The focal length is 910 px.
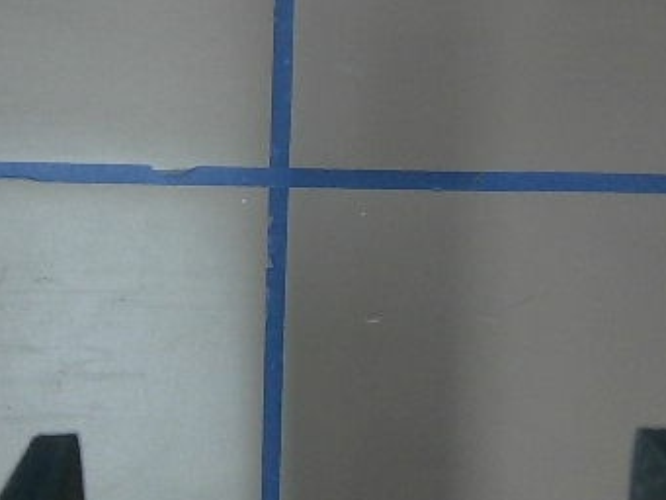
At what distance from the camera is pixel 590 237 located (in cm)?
47.2

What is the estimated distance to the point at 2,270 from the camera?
45.1 cm

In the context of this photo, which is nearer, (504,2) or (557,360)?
(504,2)

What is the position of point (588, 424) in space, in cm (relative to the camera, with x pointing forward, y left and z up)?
(49.1, -13.4, -9.2)

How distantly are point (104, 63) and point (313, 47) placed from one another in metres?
0.102

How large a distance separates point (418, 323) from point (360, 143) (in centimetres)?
9.7

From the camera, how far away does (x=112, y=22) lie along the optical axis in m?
0.433

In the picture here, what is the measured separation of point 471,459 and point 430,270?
105 mm

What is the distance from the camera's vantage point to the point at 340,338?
471mm

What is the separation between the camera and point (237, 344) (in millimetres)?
468

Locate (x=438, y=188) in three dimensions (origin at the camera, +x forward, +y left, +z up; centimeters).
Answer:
(46.1, -5.3, 3.1)

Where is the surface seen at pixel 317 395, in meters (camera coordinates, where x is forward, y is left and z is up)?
(0.476, 0.008, -0.075)

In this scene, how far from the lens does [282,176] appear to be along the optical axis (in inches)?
17.86

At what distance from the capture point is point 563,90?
457 mm

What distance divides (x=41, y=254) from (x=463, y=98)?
224mm

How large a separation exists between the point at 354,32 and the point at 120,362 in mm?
204

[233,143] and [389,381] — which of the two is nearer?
[233,143]

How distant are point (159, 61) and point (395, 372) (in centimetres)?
19.7

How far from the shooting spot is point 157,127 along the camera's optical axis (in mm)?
444

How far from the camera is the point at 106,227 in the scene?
45.1cm
